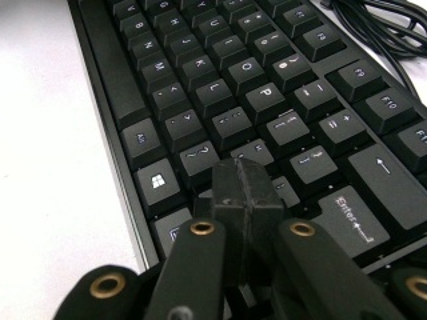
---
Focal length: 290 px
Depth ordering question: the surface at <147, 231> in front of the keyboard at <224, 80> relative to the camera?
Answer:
yes
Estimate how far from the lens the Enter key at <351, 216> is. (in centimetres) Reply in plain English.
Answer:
The distance from the camera to the Enter key at <351, 216> is 10.1 cm.
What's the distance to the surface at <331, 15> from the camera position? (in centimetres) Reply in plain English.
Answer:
The surface at <331, 15> appears at a camera distance of 18.0 cm.
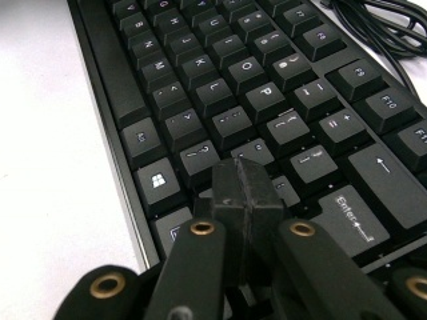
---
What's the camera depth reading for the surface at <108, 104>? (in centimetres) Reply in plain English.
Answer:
The distance between the camera and the surface at <108, 104> comes out to 14.7 cm.
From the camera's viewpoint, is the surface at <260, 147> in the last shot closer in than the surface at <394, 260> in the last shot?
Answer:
no
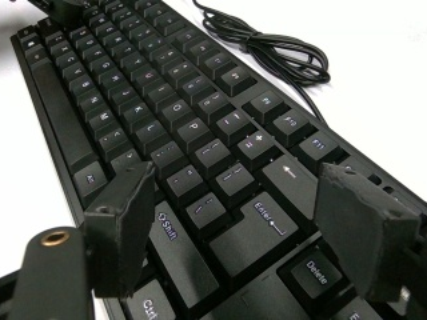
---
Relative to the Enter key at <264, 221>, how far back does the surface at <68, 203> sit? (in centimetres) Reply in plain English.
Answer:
Depth-wise, the surface at <68, 203> exceeds the Enter key at <264, 221> by 2.6 cm.
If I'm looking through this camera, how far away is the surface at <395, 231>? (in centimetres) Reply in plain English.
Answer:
The distance from the camera to the surface at <395, 231> is 6.2 cm.
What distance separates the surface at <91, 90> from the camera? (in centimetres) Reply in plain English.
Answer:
The surface at <91, 90> has a depth from the camera of 18.8 cm.
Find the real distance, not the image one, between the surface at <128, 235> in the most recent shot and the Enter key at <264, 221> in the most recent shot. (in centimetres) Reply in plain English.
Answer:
The real-world distance between the surface at <128, 235> in the most recent shot and the Enter key at <264, 221> in the most recent shot is approximately 6.6 cm.
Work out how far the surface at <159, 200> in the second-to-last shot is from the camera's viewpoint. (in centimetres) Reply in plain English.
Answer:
Looking through the camera, the surface at <159, 200> in the second-to-last shot is about 11.4 cm away.
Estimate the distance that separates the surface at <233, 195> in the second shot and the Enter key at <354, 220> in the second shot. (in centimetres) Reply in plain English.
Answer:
A straight line from the surface at <233, 195> in the second shot to the Enter key at <354, 220> in the second shot would be 5.1 cm long.
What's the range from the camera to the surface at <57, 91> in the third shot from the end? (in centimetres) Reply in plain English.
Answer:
Along the camera's viewing axis, the surface at <57, 91> in the third shot from the end is 17.4 cm out.
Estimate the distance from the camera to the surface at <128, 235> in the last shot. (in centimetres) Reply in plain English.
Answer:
The depth at the surface at <128, 235> in the last shot is 6.8 cm.
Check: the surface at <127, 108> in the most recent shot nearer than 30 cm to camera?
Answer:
yes
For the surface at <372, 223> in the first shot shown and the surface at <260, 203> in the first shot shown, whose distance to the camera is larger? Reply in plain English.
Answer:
Of the pair the surface at <372, 223> in the first shot shown and the surface at <260, 203> in the first shot shown, the one farther out is the surface at <372, 223> in the first shot shown.
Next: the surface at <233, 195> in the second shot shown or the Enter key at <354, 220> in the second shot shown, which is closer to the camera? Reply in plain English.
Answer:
Between the Enter key at <354, 220> in the second shot shown and the surface at <233, 195> in the second shot shown, the nearer to the camera turns out to be the surface at <233, 195> in the second shot shown.
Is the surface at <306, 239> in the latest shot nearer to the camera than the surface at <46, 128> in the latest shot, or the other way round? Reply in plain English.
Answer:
Between the surface at <46, 128> in the latest shot and the surface at <306, 239> in the latest shot, the one closer to the camera is the surface at <306, 239> in the latest shot.
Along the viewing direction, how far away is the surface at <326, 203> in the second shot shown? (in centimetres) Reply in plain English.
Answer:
The range from the camera to the surface at <326, 203> in the second shot shown is 10.4 cm.
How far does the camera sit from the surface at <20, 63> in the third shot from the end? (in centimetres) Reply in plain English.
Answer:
The camera sees the surface at <20, 63> in the third shot from the end at a depth of 19.2 cm.
